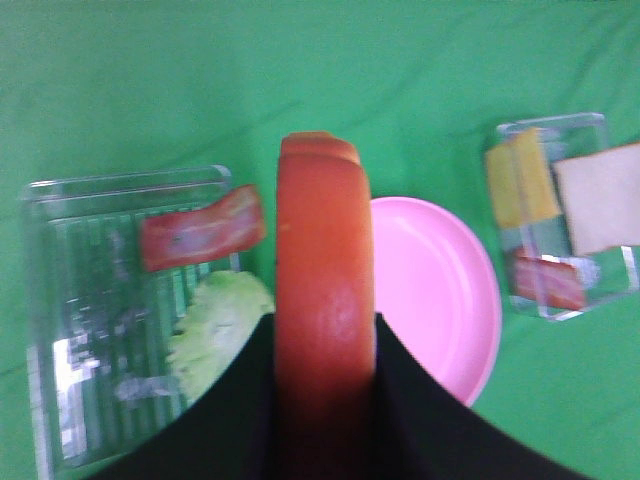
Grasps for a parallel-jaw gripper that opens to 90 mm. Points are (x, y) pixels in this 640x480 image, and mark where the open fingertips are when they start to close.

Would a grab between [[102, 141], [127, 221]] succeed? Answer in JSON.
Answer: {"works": false, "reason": "misses"}

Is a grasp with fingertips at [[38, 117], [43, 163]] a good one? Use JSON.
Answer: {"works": false, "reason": "misses"}

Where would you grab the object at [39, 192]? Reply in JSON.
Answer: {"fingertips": [[49, 168], [68, 218]]}

